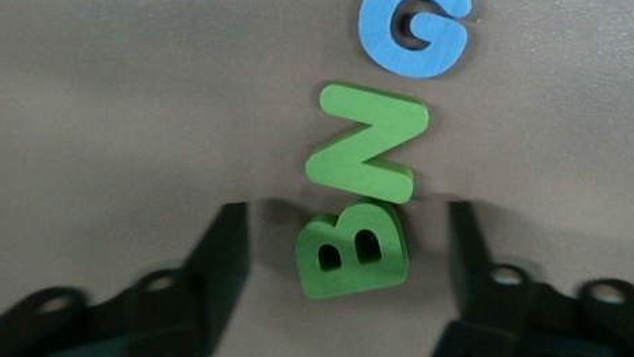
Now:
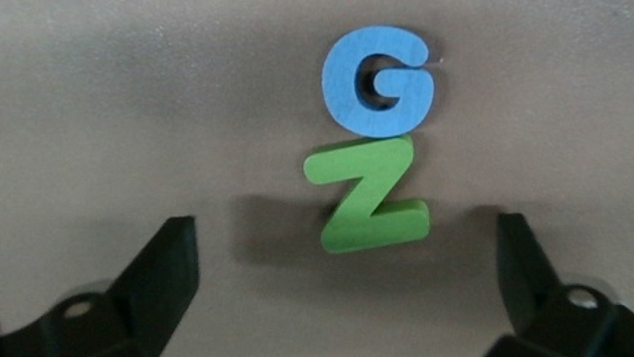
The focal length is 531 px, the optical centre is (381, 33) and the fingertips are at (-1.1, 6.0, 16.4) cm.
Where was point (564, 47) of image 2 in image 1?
[596, 42]
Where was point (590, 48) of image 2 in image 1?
[620, 50]
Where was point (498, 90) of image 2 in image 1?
[522, 65]
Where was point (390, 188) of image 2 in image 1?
[391, 146]
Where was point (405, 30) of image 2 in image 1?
out of view
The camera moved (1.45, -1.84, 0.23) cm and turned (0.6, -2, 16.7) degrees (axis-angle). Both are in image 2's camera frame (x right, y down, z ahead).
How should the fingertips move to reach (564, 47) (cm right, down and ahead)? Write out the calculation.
Same point in image 1: (596, 42)
Lens distortion: small
Corrected for the turn = (596, 42) rotated by (-0.6, 2, -16.7) degrees = (612, -18)
Shift in y = -18 - 47 = -65 px
Pixels from centre = -18 - 33 = -51 px
Depth = (focal length * move down - pixels from centre * move ahead) / shift = (531 * (-1.84) - (-51) * 0.23) / (-65) = (-977.04 - (-11.73)) / (-65) = -965.31 / (-65) = 14.9 cm
Right of the camera = (x - centre x) * depth / focal length = (564 - 381) * 14.9 / 531 = 5.1 cm
Down from the camera = (y - centre y) * depth / focal length = (47 - 33) * 14.9 / 531 = 0.4 cm
From the fingertips = (right, down, depth) - fingertips = (5.1, 0.4, 14.9) - (-1.1, 6.0, 16.4) = (6.2, -5.6, -1.5) cm
Between the fingers? no
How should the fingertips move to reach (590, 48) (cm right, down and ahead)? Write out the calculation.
Same point in image 1: (620, 50)
Lens distortion: small
Corrected for the turn = (620, 50) rotated by (-0.6, 2, -16.7) degrees = (638, -17)
Shift in y = -17 - 48 = -65 px
Pixels from centre = -17 - 33 = -50 px
Depth = (focal length * move down - pixels from centre * move ahead) / shift = (531 * (-1.84) - (-50) * 0.23) / (-65) = (-977.04 - (-11.5)) / (-65) = -965.54 / (-65) = 14.9 cm
Right of the camera = (x - centre x) * depth / focal length = (590 - 381) * 14.9 / 531 = 5.9 cm
Down from the camera = (y - centre y) * depth / focal length = (48 - 33) * 14.9 / 531 = 0.4 cm
From the fingertips = (right, down, depth) - fingertips = (5.9, 0.4, 14.9) - (-1.1, 6.0, 16.4) = (7.0, -5.6, -1.5) cm
Between the fingers? no
